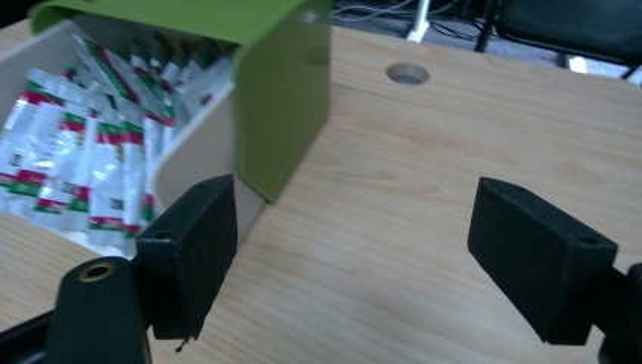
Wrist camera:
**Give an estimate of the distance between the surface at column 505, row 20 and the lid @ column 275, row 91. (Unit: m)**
0.919 m

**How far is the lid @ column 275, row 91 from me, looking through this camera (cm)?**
19.9 cm

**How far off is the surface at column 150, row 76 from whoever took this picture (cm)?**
20.7 cm

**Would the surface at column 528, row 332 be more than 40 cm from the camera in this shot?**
no

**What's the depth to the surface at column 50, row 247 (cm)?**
23.2 cm

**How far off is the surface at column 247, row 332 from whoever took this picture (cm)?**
19.4 cm

